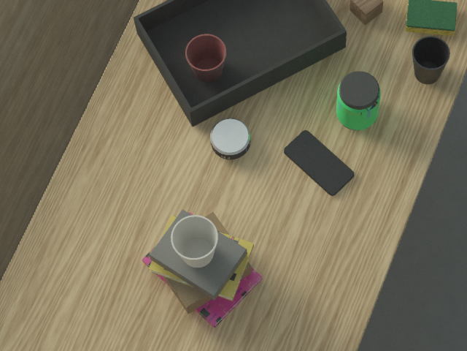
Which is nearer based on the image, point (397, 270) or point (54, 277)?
point (54, 277)

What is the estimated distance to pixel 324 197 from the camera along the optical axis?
289.9cm

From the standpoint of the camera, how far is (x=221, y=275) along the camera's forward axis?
2728 millimetres

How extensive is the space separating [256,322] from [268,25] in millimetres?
672

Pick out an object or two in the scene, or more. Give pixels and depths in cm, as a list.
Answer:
- cup [206,57]: 302.3 cm

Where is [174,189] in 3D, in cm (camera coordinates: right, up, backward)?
(-12.5, -2.8, -292.2)

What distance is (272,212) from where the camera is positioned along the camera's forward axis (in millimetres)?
2892

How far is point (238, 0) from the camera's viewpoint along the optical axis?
10.103ft

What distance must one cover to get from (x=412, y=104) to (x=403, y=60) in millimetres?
108

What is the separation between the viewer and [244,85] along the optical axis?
2.930 m

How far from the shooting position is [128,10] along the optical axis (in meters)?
3.818

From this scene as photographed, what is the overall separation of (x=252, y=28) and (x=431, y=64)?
15.73 inches

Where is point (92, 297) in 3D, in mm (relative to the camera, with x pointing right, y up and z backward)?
(-289, -249, -2842)

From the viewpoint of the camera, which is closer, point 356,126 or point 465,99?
point 356,126

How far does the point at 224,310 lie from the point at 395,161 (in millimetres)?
485

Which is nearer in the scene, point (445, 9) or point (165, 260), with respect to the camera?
point (165, 260)

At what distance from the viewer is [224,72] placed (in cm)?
301.5

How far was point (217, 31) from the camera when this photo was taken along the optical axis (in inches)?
120.19
